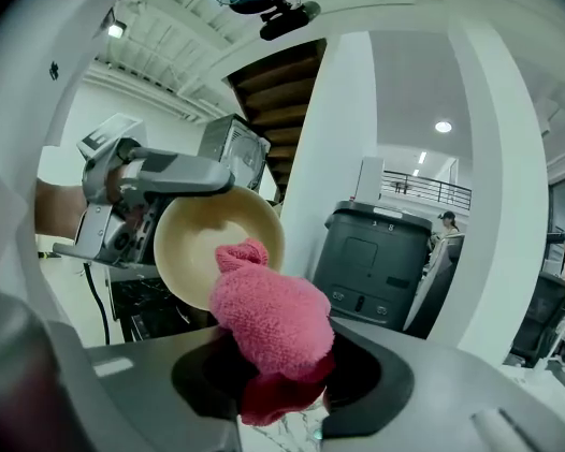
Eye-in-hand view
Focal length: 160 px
**Question:** Distance of the grey machine at (373, 262) relative to the cloth at (271, 316)? (in centimetres) Round it. Leave out the unit.
**Answer:** 76

**Question:** How far does the cloth at (271, 316) lie from the point of view of this shot? (in centimetres) Round it. Leave out the unit.
**Answer:** 7

**Question:** Which is nearest the camera out of pixel (265, 345) and the white column at (324, 171)?
**Answer:** pixel (265, 345)

**Question:** What's the camera's distance to the grey machine at (373, 262)? (in centimetres) Round it. Leave out the unit.
**Answer:** 68

**Question:** Depth estimate for pixel (234, 166), please. (in centimetres) Round it. Leave out the unit.
**Answer:** 147

**Question:** How far do you reckon pixel (246, 208) is from the white column at (324, 171)? (in centimetres) Round it. Leave out the unit.
**Answer:** 97

**Question:** what depth is pixel (257, 176) at
(in centimetres) Round it. Leave out the unit.
**Answer:** 169

